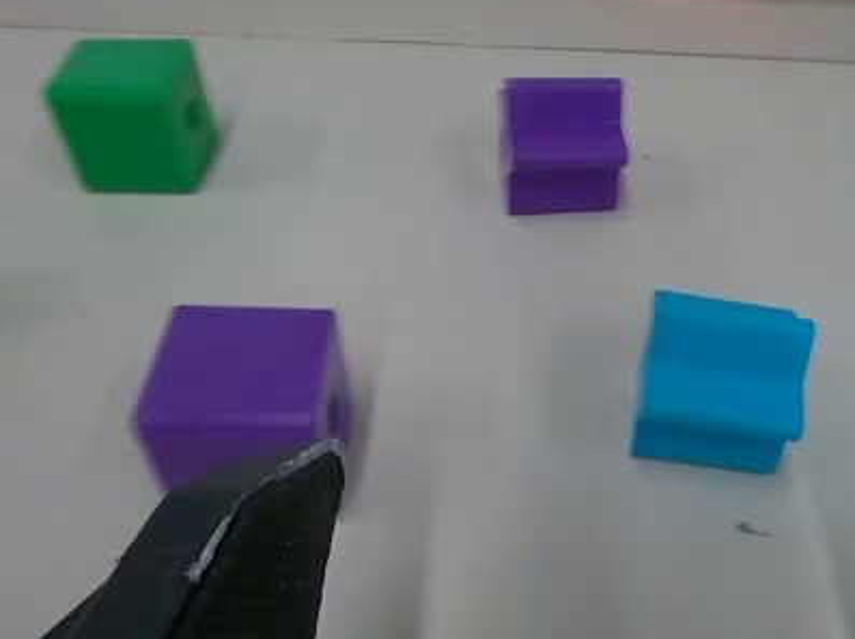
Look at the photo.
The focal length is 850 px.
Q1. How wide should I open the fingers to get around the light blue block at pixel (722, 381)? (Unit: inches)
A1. The breadth of the light blue block at pixel (722, 381) is about 1.2 in.

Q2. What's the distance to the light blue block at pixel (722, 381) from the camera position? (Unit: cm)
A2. The range from the camera to the light blue block at pixel (722, 381) is 16.1 cm.

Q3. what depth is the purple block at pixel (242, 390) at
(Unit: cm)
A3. The estimated depth of the purple block at pixel (242, 390) from the camera is 14.1 cm.

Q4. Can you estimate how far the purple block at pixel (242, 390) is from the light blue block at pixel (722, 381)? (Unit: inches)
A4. The vector from the light blue block at pixel (722, 381) to the purple block at pixel (242, 390) has a length of 3.4 in.

